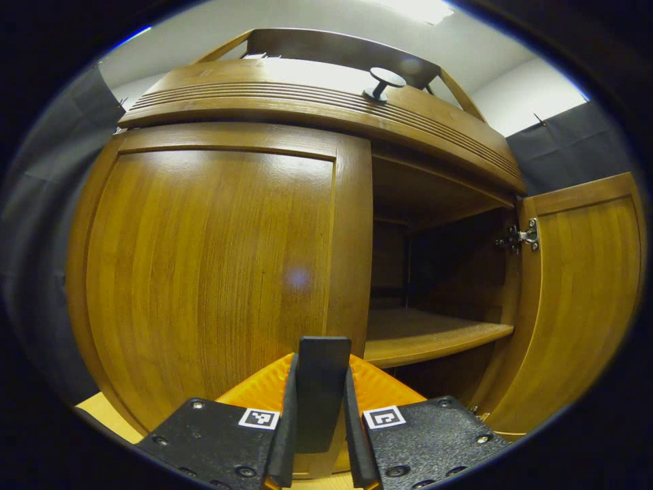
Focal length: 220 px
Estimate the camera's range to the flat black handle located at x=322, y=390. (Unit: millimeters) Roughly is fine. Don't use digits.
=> One hundred five millimetres.
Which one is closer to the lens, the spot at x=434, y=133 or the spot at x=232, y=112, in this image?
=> The spot at x=232, y=112.
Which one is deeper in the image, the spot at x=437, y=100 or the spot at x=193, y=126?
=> The spot at x=437, y=100.
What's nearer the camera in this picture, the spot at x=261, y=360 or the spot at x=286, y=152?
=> The spot at x=261, y=360.
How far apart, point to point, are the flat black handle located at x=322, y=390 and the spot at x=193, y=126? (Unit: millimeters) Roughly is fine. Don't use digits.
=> Two hundred sixty-two millimetres.
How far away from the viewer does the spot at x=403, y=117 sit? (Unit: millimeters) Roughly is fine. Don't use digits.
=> One hundred ninety-two millimetres.
